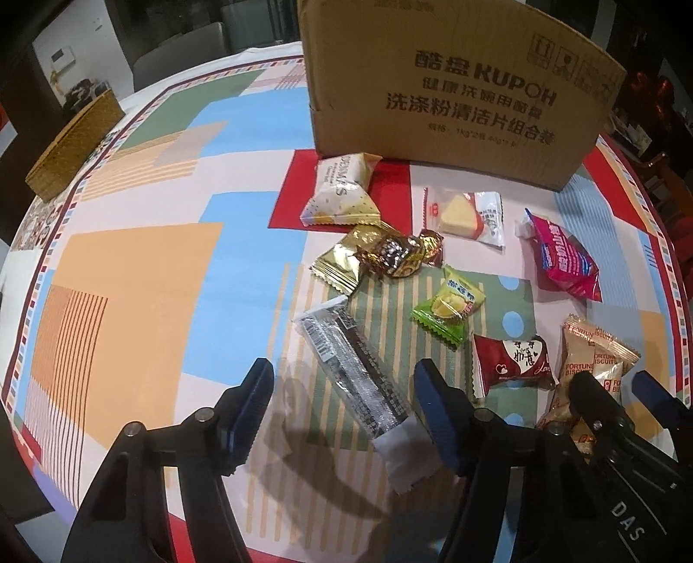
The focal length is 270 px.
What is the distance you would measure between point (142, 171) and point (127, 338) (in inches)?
8.07

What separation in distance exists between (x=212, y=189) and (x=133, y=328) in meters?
0.127

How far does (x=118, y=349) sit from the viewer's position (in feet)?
0.462

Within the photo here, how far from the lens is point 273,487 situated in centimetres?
11.0

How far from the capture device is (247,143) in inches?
8.39

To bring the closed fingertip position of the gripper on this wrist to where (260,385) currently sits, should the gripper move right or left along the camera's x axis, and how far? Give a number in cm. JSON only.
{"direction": "left", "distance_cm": 3.2}

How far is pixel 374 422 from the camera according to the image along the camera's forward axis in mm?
111

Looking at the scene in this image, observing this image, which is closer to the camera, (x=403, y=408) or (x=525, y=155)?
(x=403, y=408)

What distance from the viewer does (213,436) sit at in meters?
0.066

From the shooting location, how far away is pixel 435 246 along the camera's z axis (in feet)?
0.498

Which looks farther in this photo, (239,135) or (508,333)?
(239,135)

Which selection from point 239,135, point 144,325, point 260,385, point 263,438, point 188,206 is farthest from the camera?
point 239,135

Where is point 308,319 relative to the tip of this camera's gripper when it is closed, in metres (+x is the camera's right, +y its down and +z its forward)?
(-0.017, -0.022, 0.000)

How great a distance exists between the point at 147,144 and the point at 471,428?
0.436 metres

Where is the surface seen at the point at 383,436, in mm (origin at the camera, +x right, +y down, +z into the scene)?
(18, 64, 107)

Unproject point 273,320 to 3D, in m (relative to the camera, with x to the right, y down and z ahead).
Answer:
(-0.039, 0.015, 0.146)

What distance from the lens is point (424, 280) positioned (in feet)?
0.496

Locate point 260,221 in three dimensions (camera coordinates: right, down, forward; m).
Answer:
(-0.057, -0.051, 0.173)

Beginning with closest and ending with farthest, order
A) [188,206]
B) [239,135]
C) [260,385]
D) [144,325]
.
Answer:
[260,385] < [144,325] < [188,206] < [239,135]

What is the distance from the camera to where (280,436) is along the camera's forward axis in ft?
0.399

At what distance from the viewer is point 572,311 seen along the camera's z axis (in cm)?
13.7

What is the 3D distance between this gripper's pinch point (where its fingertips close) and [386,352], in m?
0.024

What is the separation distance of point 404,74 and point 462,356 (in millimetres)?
173

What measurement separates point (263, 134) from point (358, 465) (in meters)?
0.278

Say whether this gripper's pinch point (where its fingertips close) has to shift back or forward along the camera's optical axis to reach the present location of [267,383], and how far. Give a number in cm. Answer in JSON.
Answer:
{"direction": "back", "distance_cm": 2.7}

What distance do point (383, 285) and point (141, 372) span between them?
0.168 m
